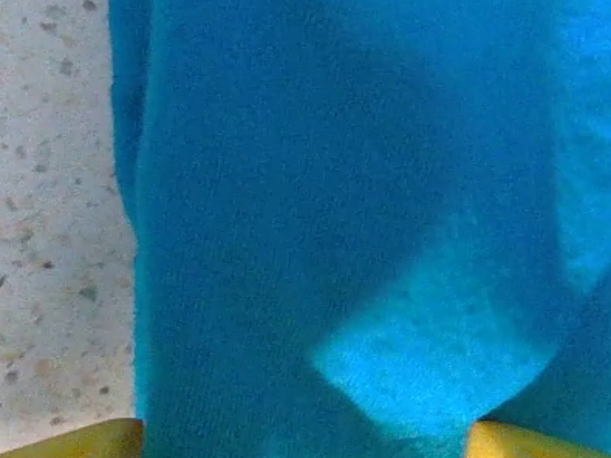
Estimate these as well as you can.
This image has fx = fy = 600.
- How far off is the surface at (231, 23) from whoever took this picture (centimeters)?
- 8.6 cm from the camera.
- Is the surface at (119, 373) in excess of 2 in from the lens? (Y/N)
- Y
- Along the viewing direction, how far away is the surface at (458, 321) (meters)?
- About 0.093 m.
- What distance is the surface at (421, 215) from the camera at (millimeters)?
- Around 92 mm.
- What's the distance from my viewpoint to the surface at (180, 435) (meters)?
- Looks like 0.089 m.
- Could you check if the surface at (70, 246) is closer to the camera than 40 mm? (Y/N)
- N
